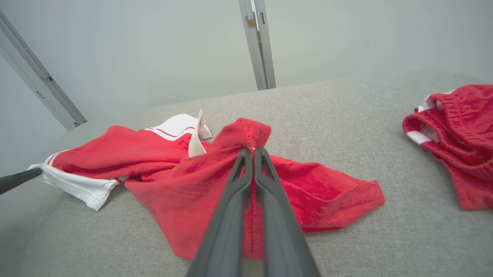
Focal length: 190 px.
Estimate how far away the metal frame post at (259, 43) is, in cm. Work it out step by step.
Real span: about 7.6 cm
Opposite edges: (248, 45), (269, 42)
Apparent span = sqrt((269 - 248)^2 + (45 - 42)^2) = 21 px
Depth = focal length * real span / apparent span = 190 * 7.6 / 21 = 68.8 cm
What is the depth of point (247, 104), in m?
0.393
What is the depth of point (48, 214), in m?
0.275
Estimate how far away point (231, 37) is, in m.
0.659
